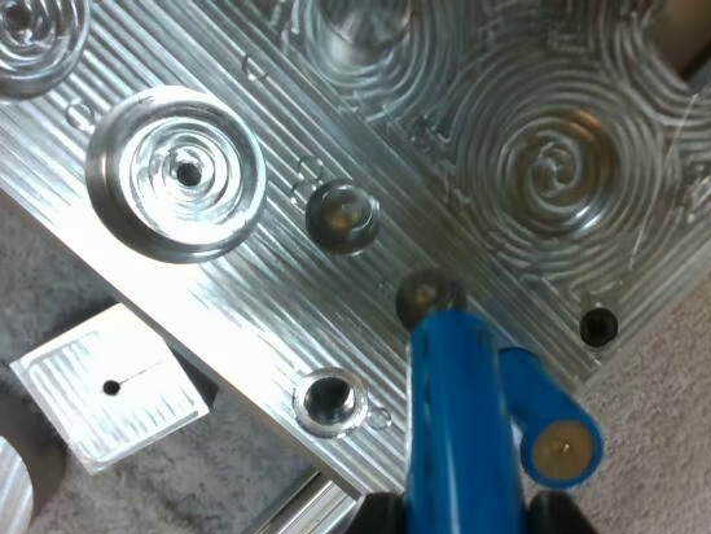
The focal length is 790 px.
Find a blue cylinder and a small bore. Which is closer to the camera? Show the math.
Blue cylinder: at (468, 528), depth ≈ 9.1 cm
Small bore: at (110, 388), depth ≈ 22.1 cm
Comparison: 9.1 < 22.1
Closer: blue cylinder
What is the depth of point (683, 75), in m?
0.195
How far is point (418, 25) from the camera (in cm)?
18.2
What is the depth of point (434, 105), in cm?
18.8
